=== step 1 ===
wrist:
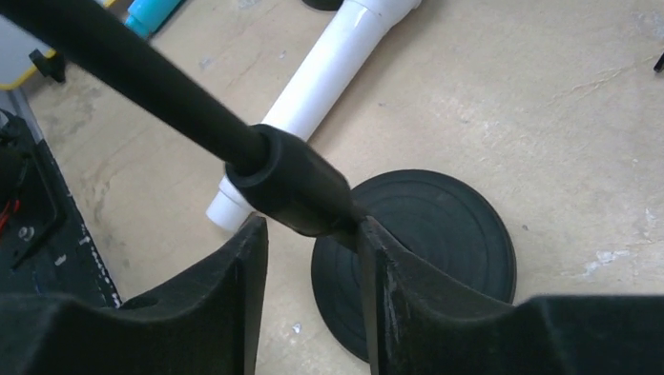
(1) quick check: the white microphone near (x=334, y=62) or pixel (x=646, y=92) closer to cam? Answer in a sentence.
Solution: Between the white microphone near (x=334, y=62) and pixel (x=646, y=92), the lens is nearest to pixel (x=646, y=92).
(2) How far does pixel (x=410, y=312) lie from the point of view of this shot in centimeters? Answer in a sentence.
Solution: The camera is separated from pixel (x=410, y=312) by 6.8 centimetres.
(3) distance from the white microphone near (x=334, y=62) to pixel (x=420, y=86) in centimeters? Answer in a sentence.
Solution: The white microphone near (x=334, y=62) and pixel (x=420, y=86) are 5.8 centimetres apart.
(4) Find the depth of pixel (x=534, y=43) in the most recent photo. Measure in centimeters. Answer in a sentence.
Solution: The camera sees pixel (x=534, y=43) in the most recent photo at a depth of 25.0 centimetres.
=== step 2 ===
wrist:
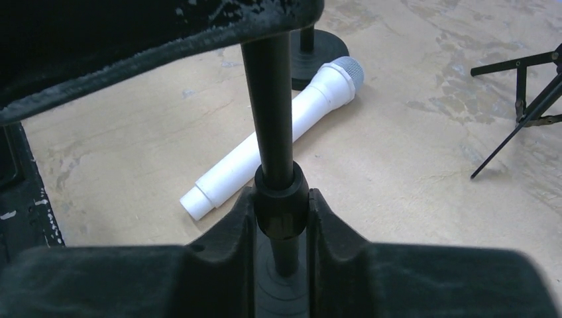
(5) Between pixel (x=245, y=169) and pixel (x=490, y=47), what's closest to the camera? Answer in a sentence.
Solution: Comparing how far pixel (x=245, y=169) and pixel (x=490, y=47) are from the camera, the nearer is pixel (x=245, y=169).
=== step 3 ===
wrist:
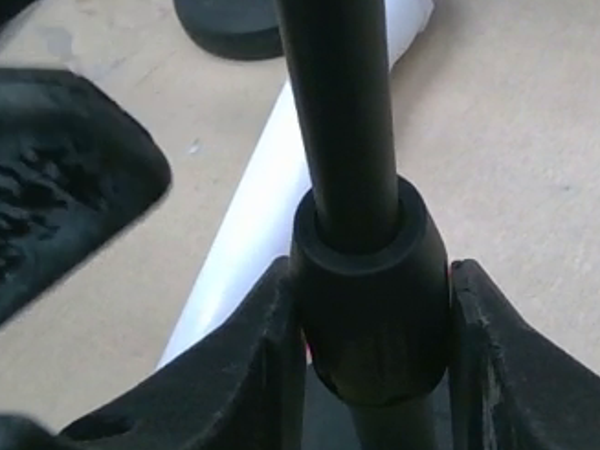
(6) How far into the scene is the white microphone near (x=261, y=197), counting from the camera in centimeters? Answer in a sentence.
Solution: The distance between the camera and the white microphone near (x=261, y=197) comes out to 28.1 centimetres.
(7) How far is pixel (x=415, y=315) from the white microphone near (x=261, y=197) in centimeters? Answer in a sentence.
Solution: The straight-line distance between pixel (x=415, y=315) and the white microphone near (x=261, y=197) is 16.9 centimetres.
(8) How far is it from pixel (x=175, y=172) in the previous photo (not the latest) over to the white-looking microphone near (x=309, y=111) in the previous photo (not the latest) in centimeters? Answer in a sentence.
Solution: Pixel (x=175, y=172) in the previous photo (not the latest) and the white-looking microphone near (x=309, y=111) in the previous photo (not the latest) sit about 14.9 centimetres from each other.
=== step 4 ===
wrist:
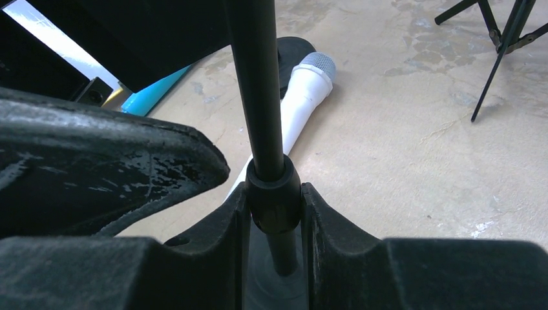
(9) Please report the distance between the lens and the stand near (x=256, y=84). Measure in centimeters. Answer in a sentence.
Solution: Along the camera's viewing axis, the stand near (x=256, y=84) is 7.7 centimetres out.
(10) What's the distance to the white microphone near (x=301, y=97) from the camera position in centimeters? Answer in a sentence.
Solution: The range from the camera to the white microphone near (x=301, y=97) is 29.4 centimetres.
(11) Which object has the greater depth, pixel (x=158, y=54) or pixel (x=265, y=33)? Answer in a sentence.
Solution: Depth comparison of pixel (x=158, y=54) and pixel (x=265, y=33): the farther is pixel (x=158, y=54).
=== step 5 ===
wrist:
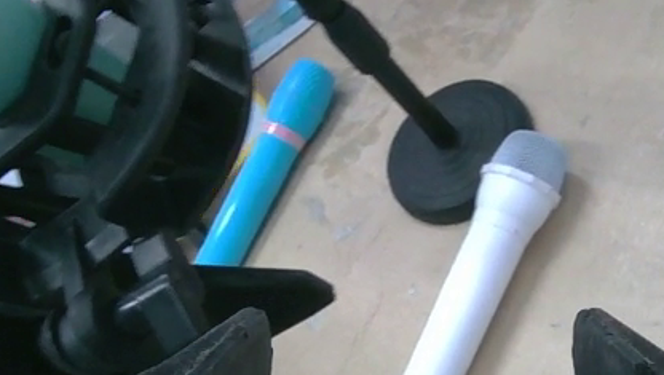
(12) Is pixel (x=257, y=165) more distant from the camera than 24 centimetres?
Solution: Yes
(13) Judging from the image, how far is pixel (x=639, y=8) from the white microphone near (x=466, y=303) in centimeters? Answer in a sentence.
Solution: The distance of pixel (x=639, y=8) from the white microphone near (x=466, y=303) is about 23.3 centimetres.
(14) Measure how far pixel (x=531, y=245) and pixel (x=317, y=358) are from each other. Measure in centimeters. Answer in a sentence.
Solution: Taking depth into account, pixel (x=531, y=245) and pixel (x=317, y=358) are 16.8 centimetres apart.
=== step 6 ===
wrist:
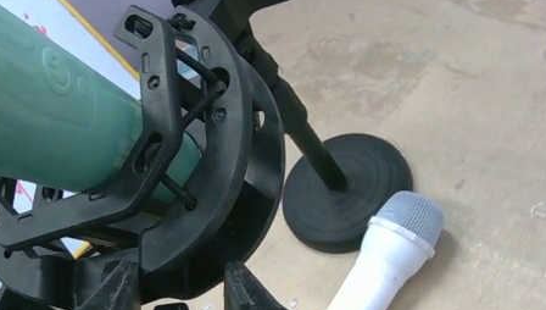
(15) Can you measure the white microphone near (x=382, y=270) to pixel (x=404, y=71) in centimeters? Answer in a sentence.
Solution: The direct distance between the white microphone near (x=382, y=270) and pixel (x=404, y=71) works out to 21.1 centimetres.
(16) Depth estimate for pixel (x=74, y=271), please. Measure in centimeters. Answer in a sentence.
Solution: From the viewpoint of this photo, pixel (x=74, y=271) is 16.8 centimetres away.
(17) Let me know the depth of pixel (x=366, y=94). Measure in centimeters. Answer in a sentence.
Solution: The distance between the lens and pixel (x=366, y=94) is 51.7 centimetres.
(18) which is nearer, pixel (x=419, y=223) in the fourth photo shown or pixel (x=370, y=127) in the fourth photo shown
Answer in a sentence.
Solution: Of pixel (x=419, y=223) in the fourth photo shown and pixel (x=370, y=127) in the fourth photo shown, the camera is closer to pixel (x=419, y=223) in the fourth photo shown.
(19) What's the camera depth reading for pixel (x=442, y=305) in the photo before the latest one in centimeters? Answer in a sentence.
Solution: The distance between the camera and pixel (x=442, y=305) in the photo before the latest one comes out to 39.1 centimetres.
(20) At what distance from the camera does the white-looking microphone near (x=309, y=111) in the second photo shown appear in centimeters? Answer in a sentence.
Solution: The white-looking microphone near (x=309, y=111) in the second photo shown lies at roughly 28.6 centimetres from the camera.
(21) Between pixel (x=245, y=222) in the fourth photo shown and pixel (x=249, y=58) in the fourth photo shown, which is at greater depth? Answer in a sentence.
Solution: Measured from the camera, the farther of pixel (x=245, y=222) in the fourth photo shown and pixel (x=249, y=58) in the fourth photo shown is pixel (x=245, y=222) in the fourth photo shown.
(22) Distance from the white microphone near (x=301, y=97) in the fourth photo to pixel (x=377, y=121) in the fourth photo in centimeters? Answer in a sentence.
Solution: Going straight from pixel (x=377, y=121) in the fourth photo to the white microphone near (x=301, y=97) in the fourth photo covers 8.4 centimetres.
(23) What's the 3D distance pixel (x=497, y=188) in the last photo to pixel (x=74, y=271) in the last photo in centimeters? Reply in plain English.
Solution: Straight-line distance, pixel (x=497, y=188) in the last photo to pixel (x=74, y=271) in the last photo: 33.1 centimetres.
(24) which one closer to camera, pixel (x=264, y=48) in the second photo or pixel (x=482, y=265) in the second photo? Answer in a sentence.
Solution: In the depth comparison of pixel (x=264, y=48) in the second photo and pixel (x=482, y=265) in the second photo, the closer one is pixel (x=482, y=265) in the second photo.
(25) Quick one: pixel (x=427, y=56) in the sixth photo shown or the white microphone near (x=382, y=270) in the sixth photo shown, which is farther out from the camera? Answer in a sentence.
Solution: Of the white microphone near (x=382, y=270) in the sixth photo shown and pixel (x=427, y=56) in the sixth photo shown, the camera is farther from pixel (x=427, y=56) in the sixth photo shown.
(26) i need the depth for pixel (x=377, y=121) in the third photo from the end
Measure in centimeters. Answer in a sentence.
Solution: Looking through the camera, pixel (x=377, y=121) in the third photo from the end is about 29.3 centimetres away.
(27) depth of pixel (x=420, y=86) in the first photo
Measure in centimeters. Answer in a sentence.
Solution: Seen from the camera, pixel (x=420, y=86) in the first photo lies at a depth of 27.1 centimetres.
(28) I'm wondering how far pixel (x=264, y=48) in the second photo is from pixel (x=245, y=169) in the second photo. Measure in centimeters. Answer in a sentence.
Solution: From pixel (x=245, y=169) in the second photo to pixel (x=264, y=48) in the second photo it is 19.7 centimetres.
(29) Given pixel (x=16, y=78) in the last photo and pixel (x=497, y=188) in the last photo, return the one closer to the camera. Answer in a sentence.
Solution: Of pixel (x=16, y=78) in the last photo and pixel (x=497, y=188) in the last photo, the camera is closer to pixel (x=16, y=78) in the last photo.
